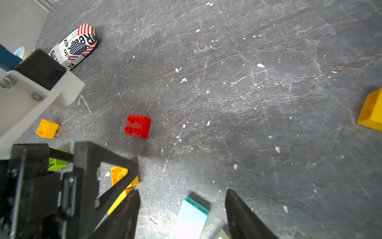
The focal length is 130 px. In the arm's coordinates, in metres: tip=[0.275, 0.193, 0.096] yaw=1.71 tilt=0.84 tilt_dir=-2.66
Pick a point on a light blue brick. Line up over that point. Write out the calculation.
Light blue brick: pixel (191, 219)
Where the gripper would land: (207, 182)
Offset right in the picture ≈ -0.018 m
Offset up in the picture ≈ -0.036 m
Picture right, in the arm's axes = (cos(yaw), sin(yaw)) = (cos(1.71), sin(1.71)) = (-0.139, 0.990)
Picture up, in the arm's axes = (-sin(yaw), cos(yaw)) = (-0.990, -0.139)
Move = offset right × picture right + offset up × picture up = -0.018 × (-0.139, 0.990) + (-0.036) × (-0.990, -0.139) = (0.038, -0.013) m
Target = tip + move = (0.275, 0.193) + (0.038, -0.013) = (0.313, 0.180) m
Distance to move = √(0.038² + (-0.013)²) = 0.040 m
Lined up before the move (within 0.02 m)? 0.040 ≥ 0.02, so no
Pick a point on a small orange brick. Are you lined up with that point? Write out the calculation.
Small orange brick: pixel (47, 128)
Where the gripper would land: (207, 182)
Offset right in the picture ≈ -0.337 m
Offset up in the picture ≈ 0.088 m
Picture right, in the arm's axes = (cos(yaw), sin(yaw)) = (cos(1.71), sin(1.71)) = (-0.139, 0.990)
Picture up, in the arm's axes = (-sin(yaw), cos(yaw)) = (-0.990, -0.139)
Move = offset right × picture right + offset up × picture up = -0.337 × (-0.139, 0.990) + 0.088 × (-0.990, -0.139) = (-0.040, -0.346) m
Target = tip + move = (0.275, 0.193) + (-0.040, -0.346) = (0.235, -0.153) m
Distance to move = √((-0.040)² + (-0.346)²) = 0.348 m
Lined up (within 0.02 m)? 0.348 ≥ 0.02, so no
